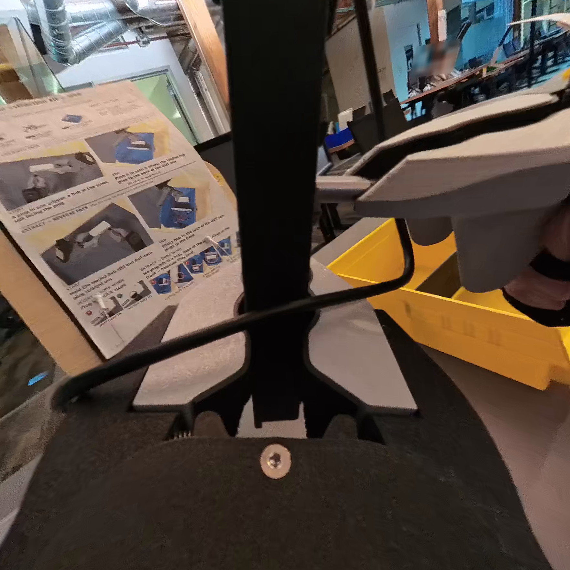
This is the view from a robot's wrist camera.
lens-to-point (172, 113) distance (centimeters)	378.9
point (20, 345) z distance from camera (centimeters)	360.2
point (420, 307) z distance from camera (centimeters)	32.4
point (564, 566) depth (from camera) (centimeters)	18.5
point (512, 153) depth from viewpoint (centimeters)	7.1
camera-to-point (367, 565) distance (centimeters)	4.0
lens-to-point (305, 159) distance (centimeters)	6.3
